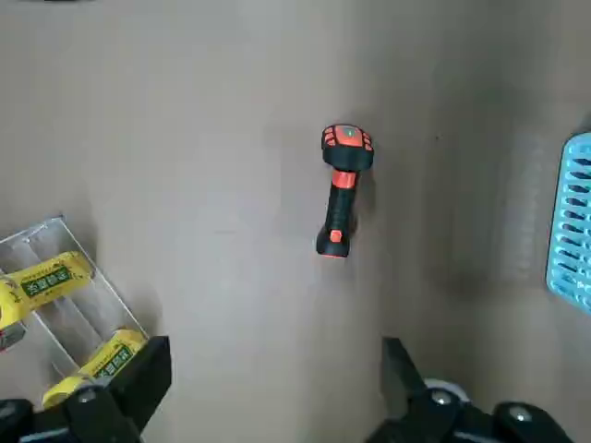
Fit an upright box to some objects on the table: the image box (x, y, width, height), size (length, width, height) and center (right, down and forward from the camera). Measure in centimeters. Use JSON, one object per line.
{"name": "red black barcode scanner", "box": [317, 125, 57, 132], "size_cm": [18.7, 6.8, 8.9], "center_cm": [6.9, -4.5, 52.8]}

